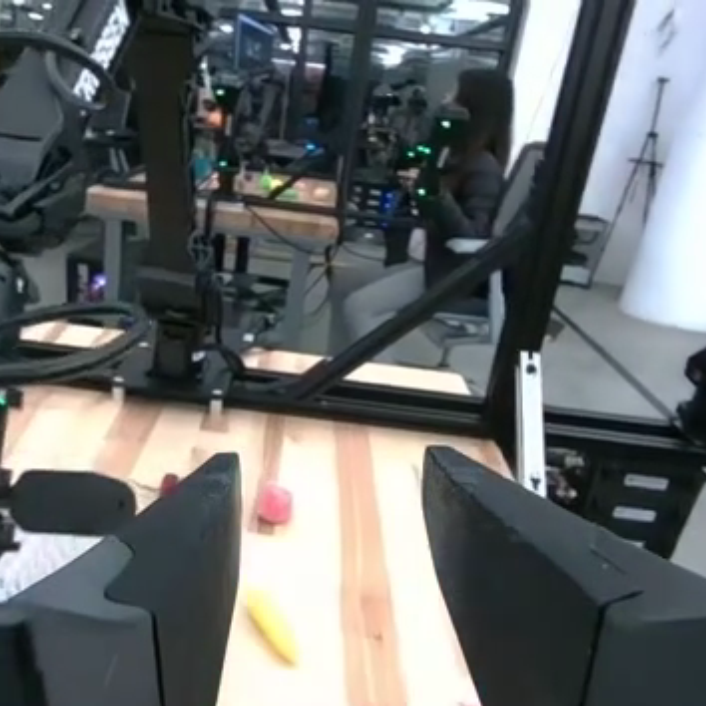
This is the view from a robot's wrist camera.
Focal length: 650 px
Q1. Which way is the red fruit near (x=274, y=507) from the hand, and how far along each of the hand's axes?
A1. left 8 mm; down 232 mm; forward 357 mm

